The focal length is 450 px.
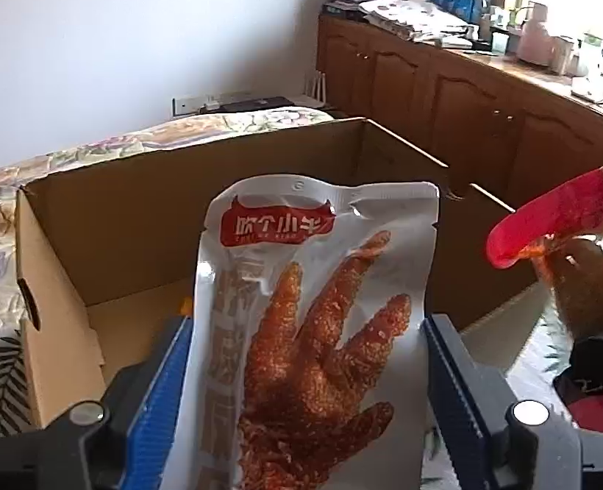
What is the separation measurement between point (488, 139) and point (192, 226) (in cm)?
136.1

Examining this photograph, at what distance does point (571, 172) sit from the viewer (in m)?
1.20

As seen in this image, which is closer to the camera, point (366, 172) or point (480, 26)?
point (366, 172)

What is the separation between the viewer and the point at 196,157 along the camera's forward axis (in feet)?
1.11

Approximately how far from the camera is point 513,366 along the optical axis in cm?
33.2

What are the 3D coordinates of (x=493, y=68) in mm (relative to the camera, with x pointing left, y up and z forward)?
(-645, 580, 1333)

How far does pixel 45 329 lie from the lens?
21.0cm

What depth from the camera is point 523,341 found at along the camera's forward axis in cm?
29.3

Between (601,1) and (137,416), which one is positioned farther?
(601,1)

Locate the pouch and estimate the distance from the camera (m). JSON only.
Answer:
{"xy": [309, 382], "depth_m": 0.104}

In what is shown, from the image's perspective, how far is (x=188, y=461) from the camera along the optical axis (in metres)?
0.10

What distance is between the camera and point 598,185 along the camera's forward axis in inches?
6.04

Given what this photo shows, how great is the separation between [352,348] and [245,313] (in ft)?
0.10

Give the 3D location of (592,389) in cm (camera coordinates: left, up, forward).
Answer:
(-9.6, -5.0, 12.3)

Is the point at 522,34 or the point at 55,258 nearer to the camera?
the point at 55,258

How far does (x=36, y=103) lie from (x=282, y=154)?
5.712 ft

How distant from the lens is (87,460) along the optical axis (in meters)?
0.07
